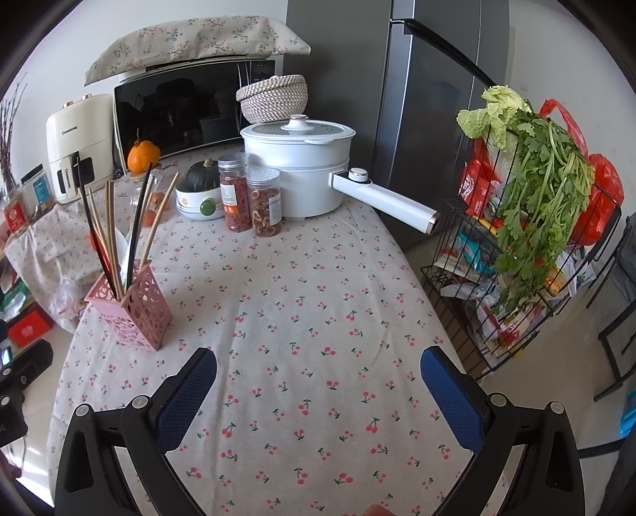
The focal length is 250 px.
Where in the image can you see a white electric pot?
[298,175]

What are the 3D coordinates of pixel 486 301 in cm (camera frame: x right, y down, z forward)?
(30.5, 3.9, 37.4)

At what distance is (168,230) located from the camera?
1.474 feet

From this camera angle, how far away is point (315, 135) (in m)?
0.40

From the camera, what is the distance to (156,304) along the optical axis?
267mm

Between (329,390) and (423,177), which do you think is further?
(423,177)

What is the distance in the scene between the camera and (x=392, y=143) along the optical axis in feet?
1.76

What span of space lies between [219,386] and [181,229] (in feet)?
1.17

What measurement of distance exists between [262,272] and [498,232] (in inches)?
13.49

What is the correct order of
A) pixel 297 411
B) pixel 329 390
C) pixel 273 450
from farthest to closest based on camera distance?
pixel 329 390
pixel 297 411
pixel 273 450

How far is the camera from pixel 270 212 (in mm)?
416

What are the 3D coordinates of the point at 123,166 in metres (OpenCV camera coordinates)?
(-0.510, -0.295, 0.431)

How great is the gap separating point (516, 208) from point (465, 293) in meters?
0.27

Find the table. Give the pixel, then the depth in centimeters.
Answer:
(318, 337), 30.5 centimeters

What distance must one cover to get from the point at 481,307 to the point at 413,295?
6.77 inches

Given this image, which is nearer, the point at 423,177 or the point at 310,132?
the point at 310,132

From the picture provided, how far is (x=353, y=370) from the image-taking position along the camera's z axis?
0.27 m

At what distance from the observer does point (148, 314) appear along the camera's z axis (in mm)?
248

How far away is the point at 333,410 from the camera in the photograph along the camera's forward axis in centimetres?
23.5
